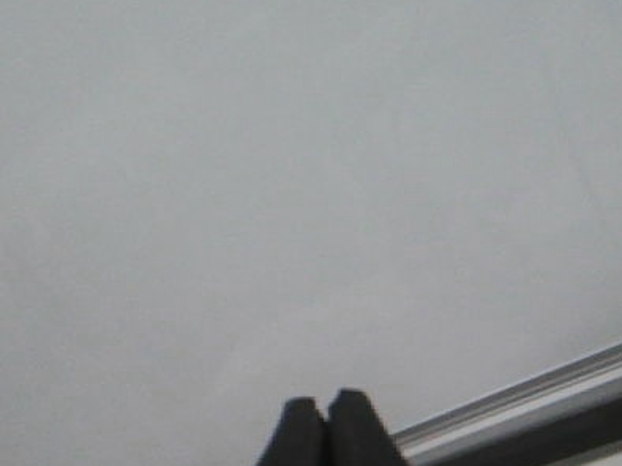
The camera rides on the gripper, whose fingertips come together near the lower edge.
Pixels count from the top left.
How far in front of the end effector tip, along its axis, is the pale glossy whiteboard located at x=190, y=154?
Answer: Something like 17.3 cm.
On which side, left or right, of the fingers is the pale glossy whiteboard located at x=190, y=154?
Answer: Left, that's it.
